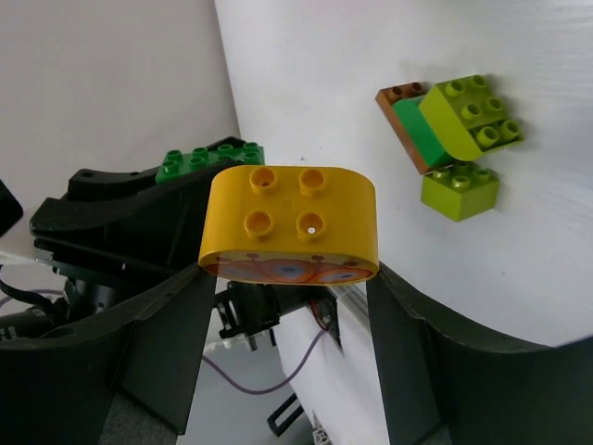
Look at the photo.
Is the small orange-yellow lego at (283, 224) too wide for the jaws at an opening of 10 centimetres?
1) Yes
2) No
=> 2
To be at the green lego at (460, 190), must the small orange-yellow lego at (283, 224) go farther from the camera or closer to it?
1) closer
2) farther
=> 2
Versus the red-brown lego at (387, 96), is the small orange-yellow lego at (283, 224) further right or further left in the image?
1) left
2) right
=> 1
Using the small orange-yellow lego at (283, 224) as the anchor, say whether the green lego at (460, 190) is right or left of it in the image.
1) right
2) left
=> 1
